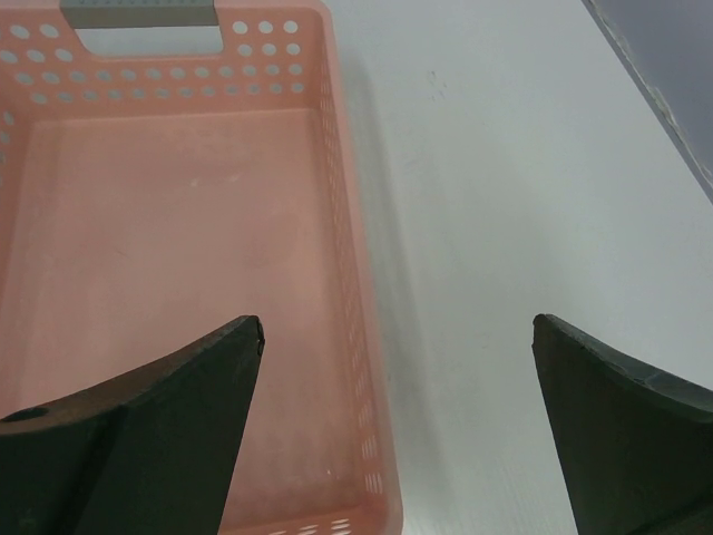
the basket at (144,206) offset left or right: Left: 16cm
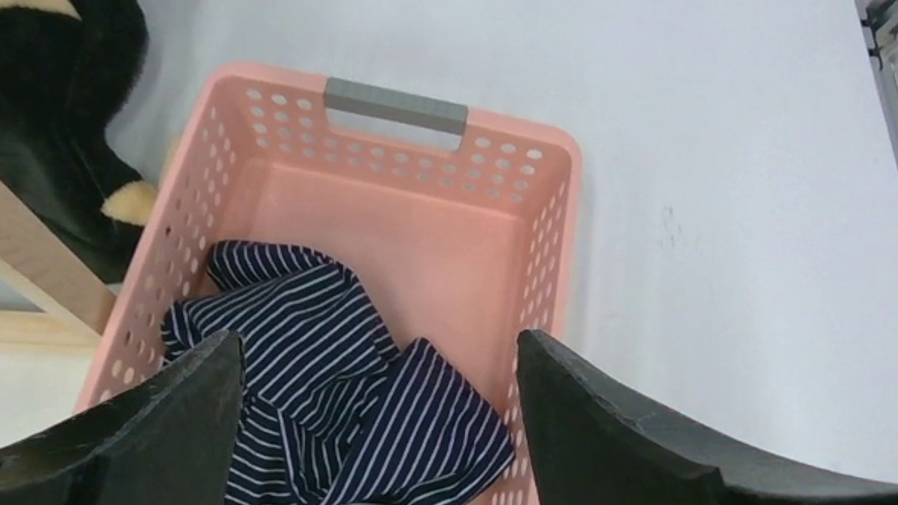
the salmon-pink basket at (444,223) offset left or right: Right: 4cm
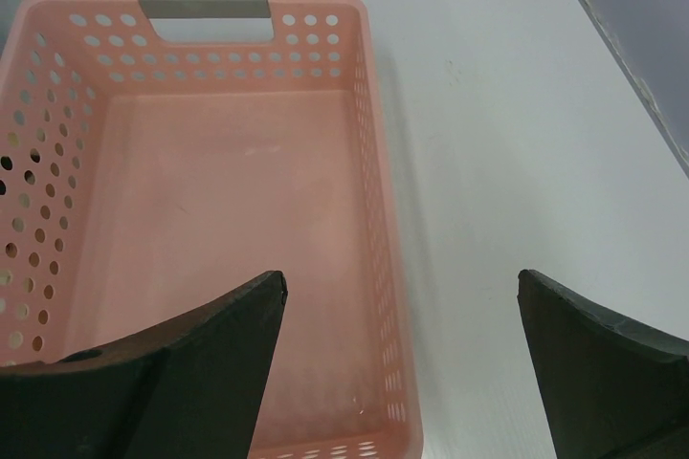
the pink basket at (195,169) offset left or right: Left: 15cm
